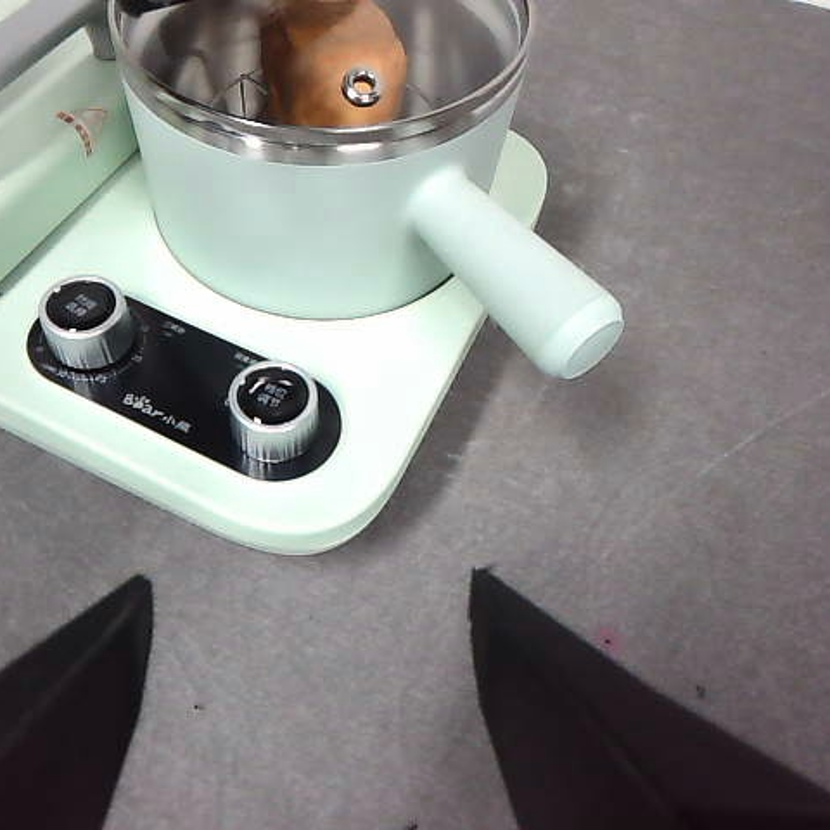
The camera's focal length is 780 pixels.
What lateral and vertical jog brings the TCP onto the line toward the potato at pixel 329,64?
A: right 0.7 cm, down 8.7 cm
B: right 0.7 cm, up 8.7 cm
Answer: B
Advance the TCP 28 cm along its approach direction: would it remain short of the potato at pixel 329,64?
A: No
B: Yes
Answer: A
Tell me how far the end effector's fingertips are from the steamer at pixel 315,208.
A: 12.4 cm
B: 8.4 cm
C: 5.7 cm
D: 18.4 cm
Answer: D
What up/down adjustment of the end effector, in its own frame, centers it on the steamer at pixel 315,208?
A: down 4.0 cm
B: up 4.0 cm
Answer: B
